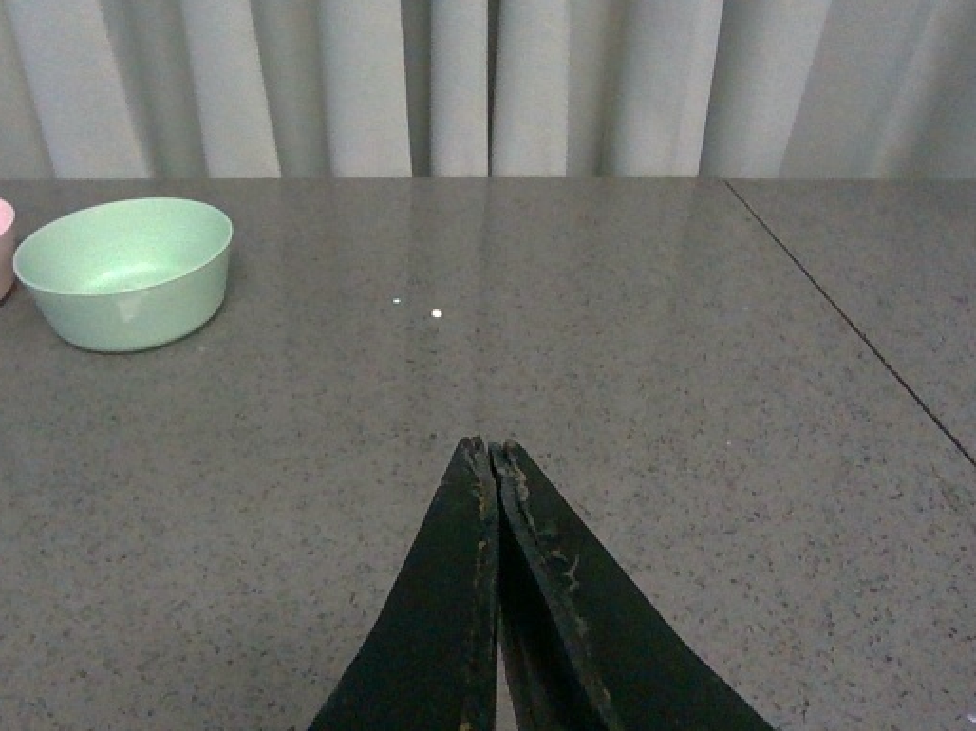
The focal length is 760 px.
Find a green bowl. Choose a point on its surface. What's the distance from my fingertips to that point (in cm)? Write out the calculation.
Where the fingertips would meet: pixel (459, 456), depth ≈ 10.0 cm
Green bowl: pixel (135, 259), depth ≈ 47.8 cm
Forward = object depth − fingertip depth = 47.8 − 10.0 = 37.8 cm
Right of the fingertips ≈ -17.5 cm
Down from the fingertips ≈ -4.0 cm
Total distance = √(forward² + right² + down²) = √(37.8² + (-17.5)² + (-4.0)²) = 41.8 cm
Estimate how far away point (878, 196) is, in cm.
57.7
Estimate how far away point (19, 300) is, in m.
0.452
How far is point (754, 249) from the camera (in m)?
0.504
